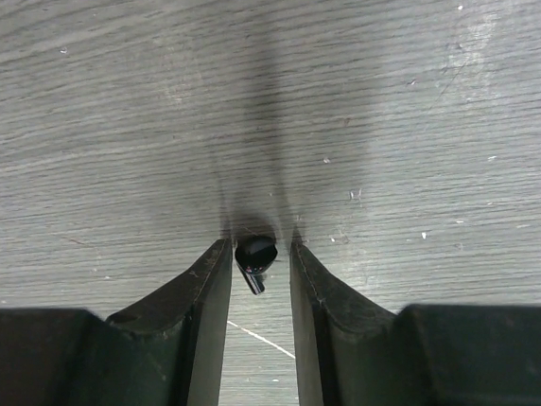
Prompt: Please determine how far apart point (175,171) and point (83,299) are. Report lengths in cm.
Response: 9.6 cm

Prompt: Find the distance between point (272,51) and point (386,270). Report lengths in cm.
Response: 9.8 cm

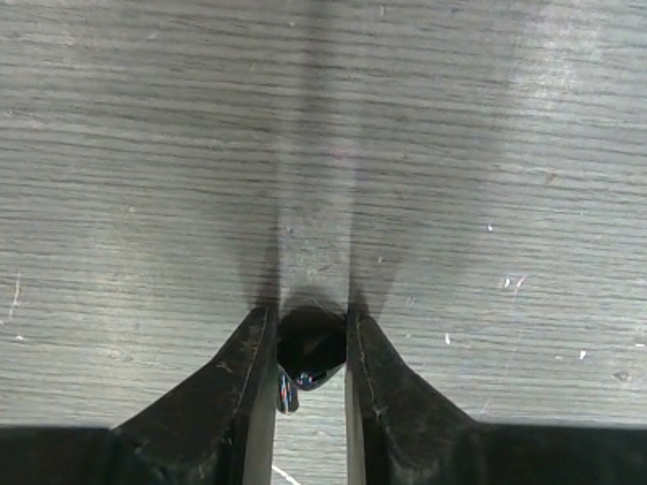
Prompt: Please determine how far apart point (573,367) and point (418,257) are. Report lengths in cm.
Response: 5.7 cm

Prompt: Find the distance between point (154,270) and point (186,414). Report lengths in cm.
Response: 6.0 cm

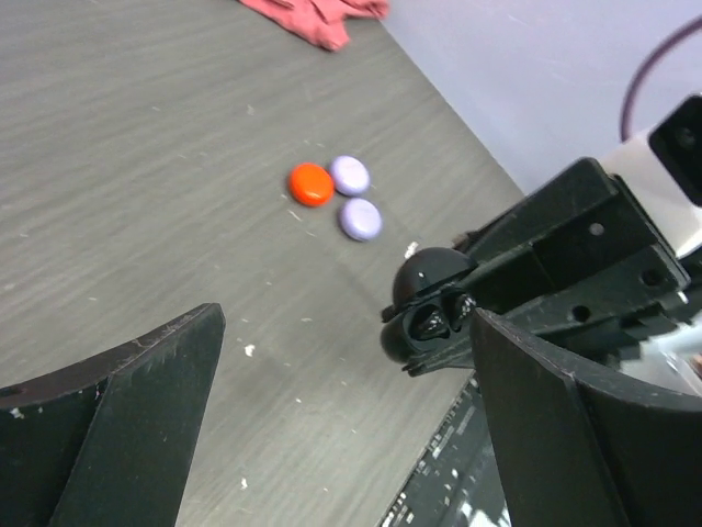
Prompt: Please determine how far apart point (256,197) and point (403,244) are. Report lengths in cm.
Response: 18.2 cm

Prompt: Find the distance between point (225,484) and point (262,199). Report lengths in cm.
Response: 26.5 cm

